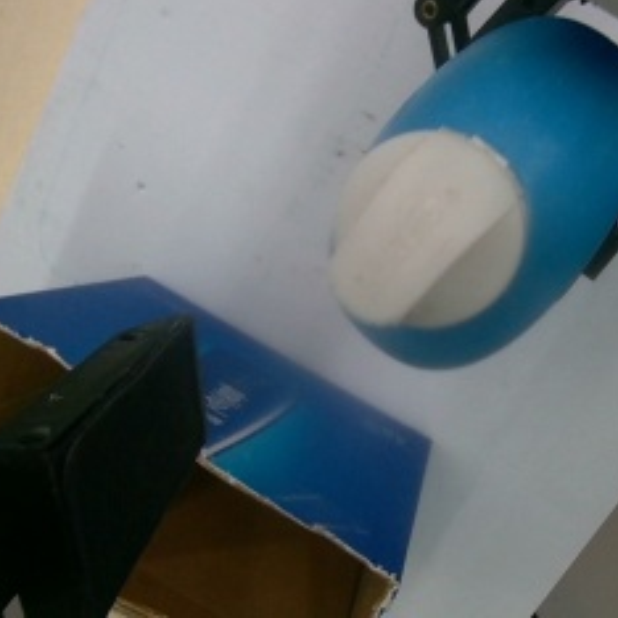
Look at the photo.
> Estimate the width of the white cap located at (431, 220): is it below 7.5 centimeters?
yes
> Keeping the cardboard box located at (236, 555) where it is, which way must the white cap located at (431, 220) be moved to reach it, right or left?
left
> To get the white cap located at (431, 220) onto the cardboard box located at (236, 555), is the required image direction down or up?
down
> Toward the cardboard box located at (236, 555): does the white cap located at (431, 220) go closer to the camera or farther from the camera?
farther
